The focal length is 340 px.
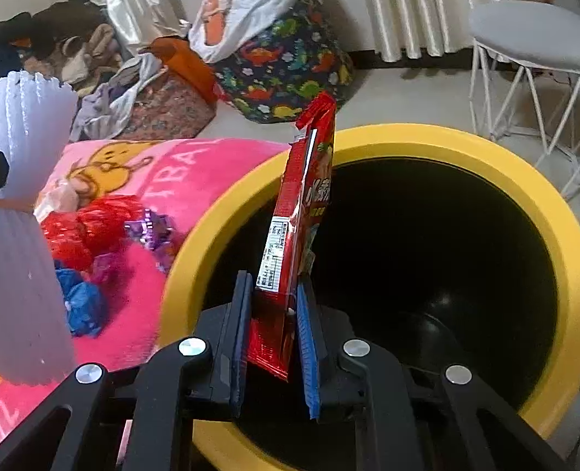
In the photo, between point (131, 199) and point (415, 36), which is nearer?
point (131, 199)

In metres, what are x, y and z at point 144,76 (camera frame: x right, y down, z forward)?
(-0.655, -0.702, 1.287)

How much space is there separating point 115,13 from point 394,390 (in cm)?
208.0

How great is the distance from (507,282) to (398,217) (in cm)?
11.2

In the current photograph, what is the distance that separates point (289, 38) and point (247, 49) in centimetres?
15.1

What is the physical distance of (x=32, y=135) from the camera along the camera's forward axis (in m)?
0.114

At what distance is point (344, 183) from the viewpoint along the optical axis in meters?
0.284

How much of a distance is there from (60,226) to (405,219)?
1.069ft

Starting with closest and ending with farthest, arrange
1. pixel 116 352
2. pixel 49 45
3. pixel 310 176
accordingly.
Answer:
1. pixel 310 176
2. pixel 116 352
3. pixel 49 45

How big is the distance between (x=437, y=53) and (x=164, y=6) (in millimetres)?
1387

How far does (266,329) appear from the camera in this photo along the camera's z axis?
0.114 m

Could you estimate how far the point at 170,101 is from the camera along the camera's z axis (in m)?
1.371

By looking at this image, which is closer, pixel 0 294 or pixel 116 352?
pixel 0 294

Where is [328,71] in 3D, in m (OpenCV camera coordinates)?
(0.151, -0.605, 1.141)

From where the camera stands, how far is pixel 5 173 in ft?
0.335

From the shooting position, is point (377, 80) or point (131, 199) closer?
point (131, 199)

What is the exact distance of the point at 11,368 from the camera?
99 millimetres

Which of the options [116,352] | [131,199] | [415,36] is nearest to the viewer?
[116,352]

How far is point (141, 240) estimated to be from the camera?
11.55 inches

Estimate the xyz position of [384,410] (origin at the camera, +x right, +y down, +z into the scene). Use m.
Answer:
(0.019, 0.036, 0.060)

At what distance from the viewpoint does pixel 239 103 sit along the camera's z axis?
4.251ft

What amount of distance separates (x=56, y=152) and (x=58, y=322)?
80 millimetres

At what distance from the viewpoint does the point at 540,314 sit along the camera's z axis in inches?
6.40
